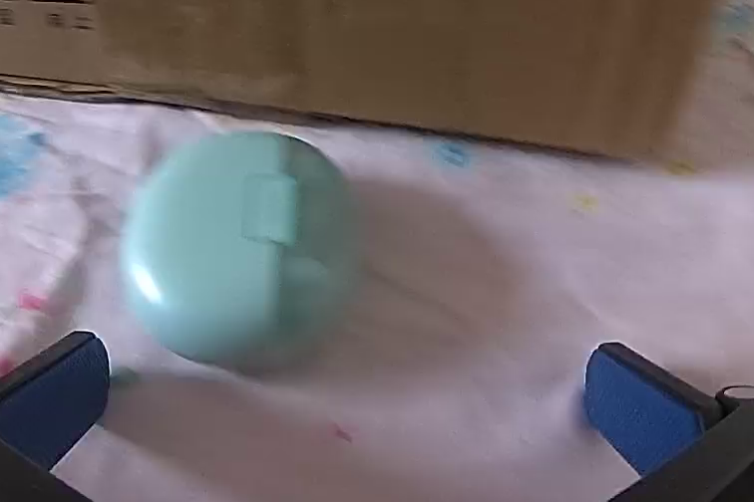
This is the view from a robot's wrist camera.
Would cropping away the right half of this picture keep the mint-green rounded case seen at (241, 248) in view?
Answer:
yes
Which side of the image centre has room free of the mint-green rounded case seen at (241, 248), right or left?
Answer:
right
